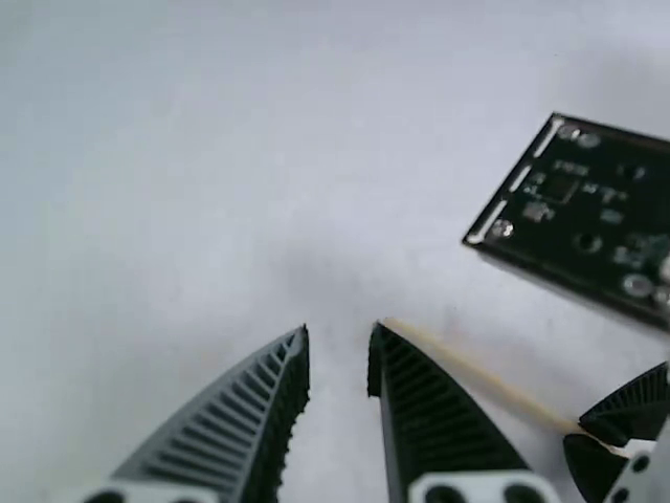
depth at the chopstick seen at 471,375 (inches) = 8.1
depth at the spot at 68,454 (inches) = 8.0
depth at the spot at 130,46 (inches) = 14.4
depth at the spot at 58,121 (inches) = 12.8
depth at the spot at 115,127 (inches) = 12.4
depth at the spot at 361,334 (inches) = 8.7
